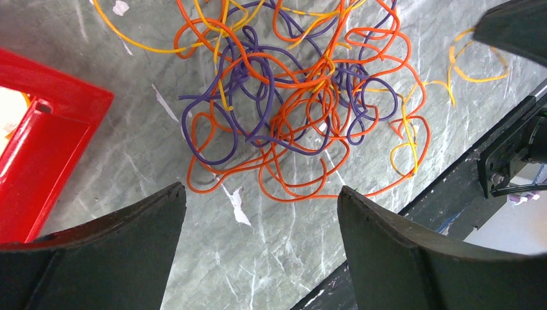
Query: How far do I shift left or right to line up with the red tray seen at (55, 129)?
A. 3 inches to the left
B. 3 inches to the right
Result: A
Query: What's the camera's distance to the red tray?
A. 4 inches
B. 2 inches
C. 3 inches
D. 1 inch
Result: A
